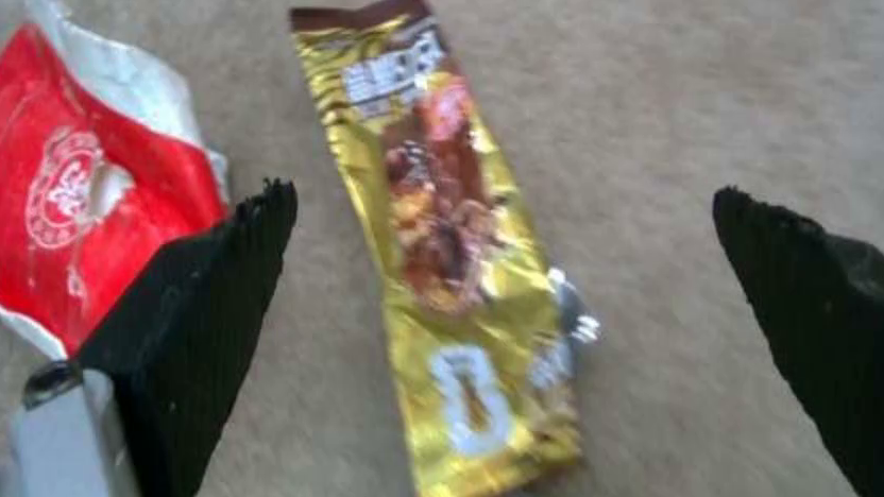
Tell me how wide the gold snack wrapper is. -> 6.2 centimeters
Whats the length of the gold snack wrapper -> 19.1 centimeters
